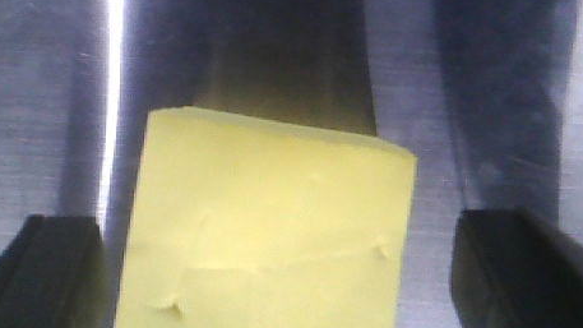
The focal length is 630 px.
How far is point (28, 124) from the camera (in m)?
0.183
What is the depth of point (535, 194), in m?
0.181
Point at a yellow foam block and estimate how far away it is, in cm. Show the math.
Pixel: (267, 241)
Endpoints: (126, 247), (397, 292)
Size in the image = √((397 - 126)² + (292 - 247)²) = 275 px
Real size ≈ 5.9 cm
Distance from the camera = focal length × real size / size in the image = 630 × 5.9 / 275 = 13.5 cm
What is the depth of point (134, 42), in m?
0.182
